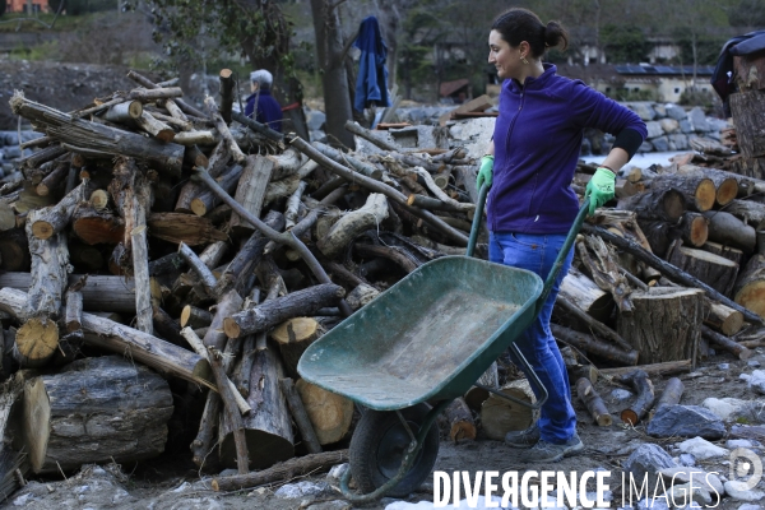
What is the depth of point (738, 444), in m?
3.88
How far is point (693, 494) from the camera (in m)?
3.27
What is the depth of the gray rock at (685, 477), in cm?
344.1
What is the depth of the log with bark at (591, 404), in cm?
462.9
